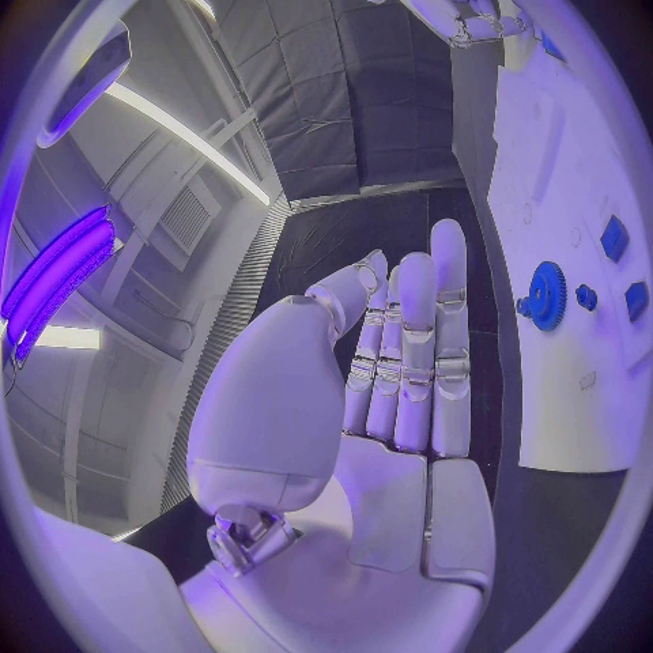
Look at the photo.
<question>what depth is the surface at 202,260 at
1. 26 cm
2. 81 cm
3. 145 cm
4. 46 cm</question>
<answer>3. 145 cm</answer>
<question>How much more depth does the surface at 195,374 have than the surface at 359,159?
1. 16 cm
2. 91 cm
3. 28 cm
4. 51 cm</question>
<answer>1. 16 cm</answer>
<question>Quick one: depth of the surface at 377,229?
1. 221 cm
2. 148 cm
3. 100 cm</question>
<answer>3. 100 cm</answer>
